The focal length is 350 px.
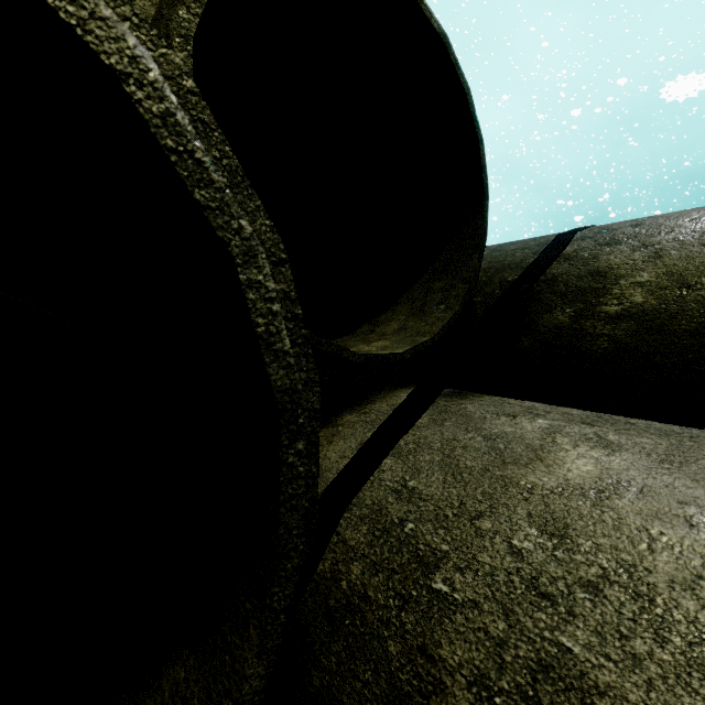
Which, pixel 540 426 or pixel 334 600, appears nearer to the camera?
pixel 334 600

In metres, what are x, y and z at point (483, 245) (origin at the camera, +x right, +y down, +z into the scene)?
(0.83, -0.68, 2.24)

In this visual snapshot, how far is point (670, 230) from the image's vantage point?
1903 millimetres

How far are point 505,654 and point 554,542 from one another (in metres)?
0.26

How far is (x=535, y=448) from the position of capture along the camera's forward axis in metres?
1.11

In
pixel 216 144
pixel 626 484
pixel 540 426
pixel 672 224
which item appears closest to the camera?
pixel 216 144

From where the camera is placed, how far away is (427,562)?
92 centimetres

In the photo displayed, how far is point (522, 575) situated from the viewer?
0.80 metres

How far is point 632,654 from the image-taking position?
0.63 meters

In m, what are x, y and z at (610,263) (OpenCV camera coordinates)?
(1.44, -0.50, 1.97)

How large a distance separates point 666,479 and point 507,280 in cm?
173

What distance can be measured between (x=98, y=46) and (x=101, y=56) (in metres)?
0.01

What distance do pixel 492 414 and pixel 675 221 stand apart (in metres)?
1.68

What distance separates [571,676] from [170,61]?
1.30 metres

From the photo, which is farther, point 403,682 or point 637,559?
point 403,682

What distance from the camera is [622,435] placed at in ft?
3.55

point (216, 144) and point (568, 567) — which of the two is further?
point (568, 567)

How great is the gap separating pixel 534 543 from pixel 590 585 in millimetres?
129

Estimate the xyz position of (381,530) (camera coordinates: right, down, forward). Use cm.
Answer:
(9, 54, 106)

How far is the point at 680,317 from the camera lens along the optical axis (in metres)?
1.63

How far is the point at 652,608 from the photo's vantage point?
26.3 inches

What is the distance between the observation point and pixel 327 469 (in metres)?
1.38

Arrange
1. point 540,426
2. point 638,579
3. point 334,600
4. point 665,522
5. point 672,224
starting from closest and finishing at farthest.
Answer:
point 638,579 → point 665,522 → point 334,600 → point 540,426 → point 672,224
